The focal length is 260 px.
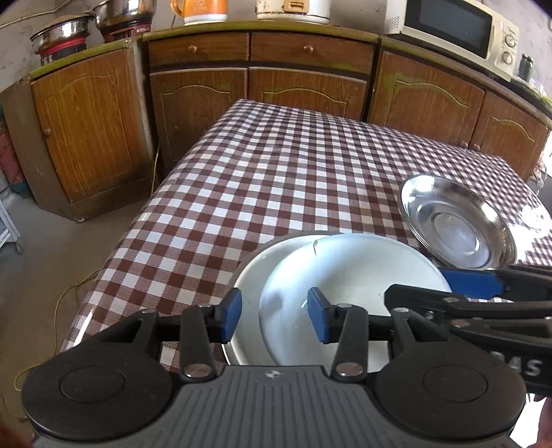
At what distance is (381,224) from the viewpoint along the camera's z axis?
1.041ft

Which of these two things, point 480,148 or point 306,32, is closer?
point 306,32

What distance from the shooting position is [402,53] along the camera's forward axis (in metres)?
0.534

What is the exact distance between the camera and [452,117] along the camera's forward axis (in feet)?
2.017

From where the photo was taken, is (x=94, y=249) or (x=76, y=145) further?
(x=94, y=249)

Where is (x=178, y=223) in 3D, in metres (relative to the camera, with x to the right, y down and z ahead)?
(-0.111, -0.013, 0.283)

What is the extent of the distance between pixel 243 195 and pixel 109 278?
195mm

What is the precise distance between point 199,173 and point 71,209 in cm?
87.7

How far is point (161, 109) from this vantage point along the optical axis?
798mm

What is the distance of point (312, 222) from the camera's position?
0.311m

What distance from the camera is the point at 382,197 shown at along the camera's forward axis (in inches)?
14.02

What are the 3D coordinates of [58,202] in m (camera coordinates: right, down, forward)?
(-0.944, -0.138, 0.821)

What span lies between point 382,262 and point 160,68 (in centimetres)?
91.8

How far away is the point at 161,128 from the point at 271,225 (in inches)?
31.67

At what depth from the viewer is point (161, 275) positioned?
23.3 cm

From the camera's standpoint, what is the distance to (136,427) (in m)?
0.037

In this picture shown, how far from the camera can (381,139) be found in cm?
51.2

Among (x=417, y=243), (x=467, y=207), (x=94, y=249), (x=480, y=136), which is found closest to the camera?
(x=417, y=243)

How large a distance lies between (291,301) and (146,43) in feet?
3.156

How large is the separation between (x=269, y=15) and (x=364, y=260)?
881 millimetres

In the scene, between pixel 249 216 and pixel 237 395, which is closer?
pixel 237 395

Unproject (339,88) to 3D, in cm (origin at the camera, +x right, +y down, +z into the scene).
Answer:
(19.5, -43.9, 66.9)

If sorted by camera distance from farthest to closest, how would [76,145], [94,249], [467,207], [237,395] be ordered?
[94,249] > [76,145] > [467,207] > [237,395]
